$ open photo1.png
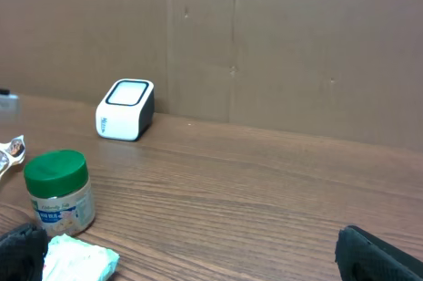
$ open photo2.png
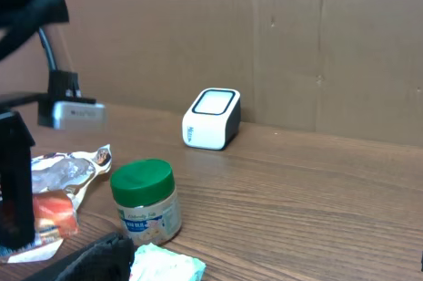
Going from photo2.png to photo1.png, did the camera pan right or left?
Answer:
right
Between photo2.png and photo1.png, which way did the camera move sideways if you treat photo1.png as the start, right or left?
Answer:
left
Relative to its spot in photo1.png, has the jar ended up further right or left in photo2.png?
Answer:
right
